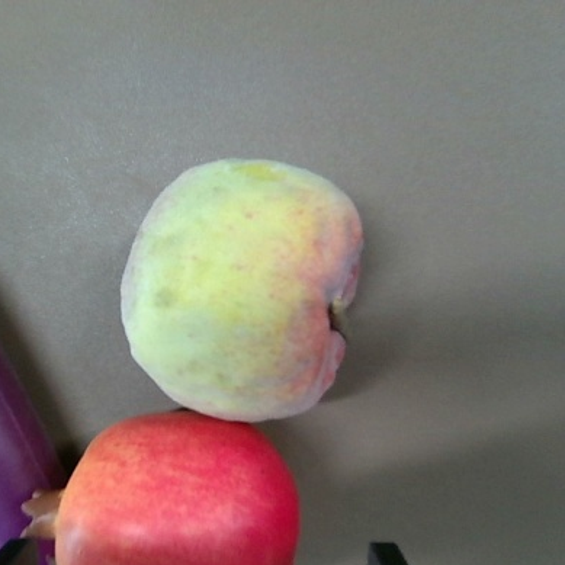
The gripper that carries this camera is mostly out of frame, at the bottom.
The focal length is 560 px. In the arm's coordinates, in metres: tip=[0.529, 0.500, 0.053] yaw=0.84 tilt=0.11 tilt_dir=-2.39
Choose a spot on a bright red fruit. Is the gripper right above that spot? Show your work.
Bright red fruit: at (177, 522)
Where the gripper would land: (207, 555)
Error right in the image: about -0.005 m
Error up in the image: about 0.016 m
Image right, in the arm's axes = (cos(yaw), sin(yaw)) = (cos(0.84), sin(0.84)) = (0.667, 0.745)
Image up, in the arm's axes = (-sin(yaw), cos(yaw)) = (-0.745, 0.667)
Move = error right * image right + error up * image up = -0.005 * (0.667, 0.745) + 0.016 * (-0.745, 0.667) = (-0.015, 0.007) m
New position = tip + move = (0.529, 0.500) + (-0.015, 0.007) = (0.514, 0.507) m
Length of the move = sqrt((-0.015)^2 + 0.007^2) = 0.017 m
Lined up (within 0.02 m)? 0.017 < 0.02, so yes
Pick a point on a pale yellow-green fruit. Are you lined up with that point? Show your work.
Pale yellow-green fruit: at (238, 282)
Where the gripper would land: (207, 555)
Error right in the image: about 0.013 m
Error up in the image: about 0.079 m
Image right, in the arm's axes = (cos(yaw), sin(yaw)) = (cos(0.84), sin(0.84)) = (0.667, 0.745)
Image up, in the arm's axes = (-sin(yaw), cos(yaw)) = (-0.745, 0.667)
Move = error right * image right + error up * image up = 0.013 * (0.667, 0.745) + 0.079 * (-0.745, 0.667) = (-0.050, 0.062) m
New position = tip + move = (0.529, 0.500) + (-0.050, 0.062) = (0.479, 0.562) m
Length of the move = sqrt((-0.050)^2 + 0.062^2) = 0.080 m
Lined up (within 0.02 m)? 0.080 >= 0.02, so no
